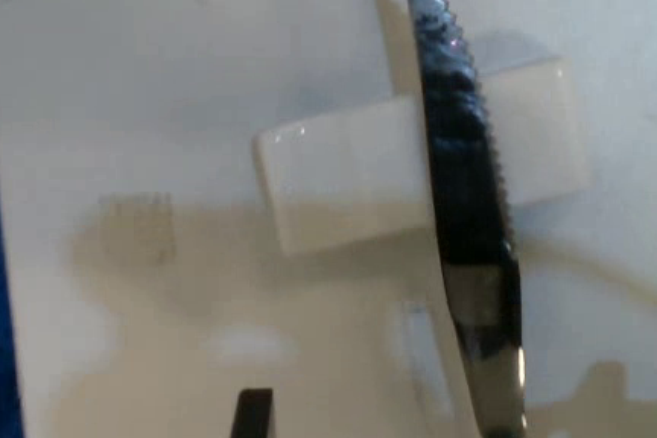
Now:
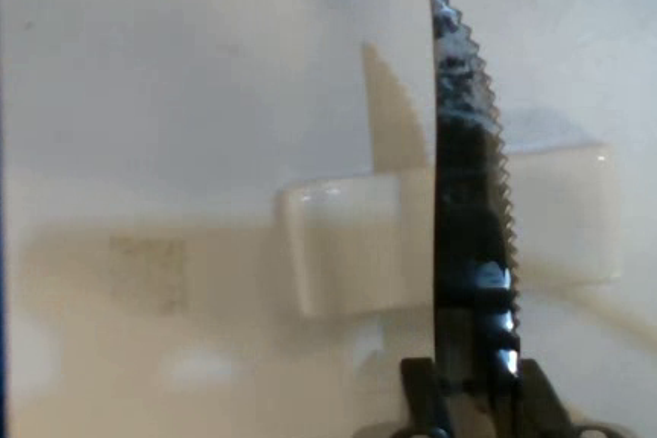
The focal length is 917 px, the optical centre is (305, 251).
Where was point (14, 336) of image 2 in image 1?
[19, 295]
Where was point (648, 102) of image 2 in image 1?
[606, 14]
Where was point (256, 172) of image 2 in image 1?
[231, 118]
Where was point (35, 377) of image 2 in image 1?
[43, 332]
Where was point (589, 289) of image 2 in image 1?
[562, 204]
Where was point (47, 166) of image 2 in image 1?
[34, 130]
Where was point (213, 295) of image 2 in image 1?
[202, 241]
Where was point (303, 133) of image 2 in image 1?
[273, 76]
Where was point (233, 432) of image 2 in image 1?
[233, 370]
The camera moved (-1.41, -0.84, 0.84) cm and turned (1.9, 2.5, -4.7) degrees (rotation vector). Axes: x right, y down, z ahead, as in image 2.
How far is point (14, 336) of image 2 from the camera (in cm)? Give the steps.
Match in image 1: (19, 295)
Lens distortion: small
Corrected for the turn = (19, 295) rotated by (-1.9, -2.5, 4.7) degrees = (-30, 301)
Disparity in x = -30 - 14 = -44 px
Pixels from centre = -30 - 305 = -335 px
Depth = (focal length * move right - pixels from centre * move ahead) / disparity = (917 * (-1.41) - (-335) * 0.84) / (-44) = (-1292.97 - (-281.4)) / (-44) = -1011.57 / (-44) = 23.0 cm
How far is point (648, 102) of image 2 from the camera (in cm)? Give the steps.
Match in image 1: (606, 14)
Lens distortion: small
Corrected for the turn = (606, 14) rotated by (-1.9, -2.5, 4.7) degrees = (577, 72)
Disparity in x = 577 - 648 = -71 px
Pixels from centre = 577 - 305 = 272 px
Depth = (focal length * move right - pixels from centre * move ahead) / disparity = (917 * (-1.41) - 272 * 0.84) / (-71) = (-1292.97 - 228.48) / (-71) = -1521.45 / (-71) = 21.4 cm
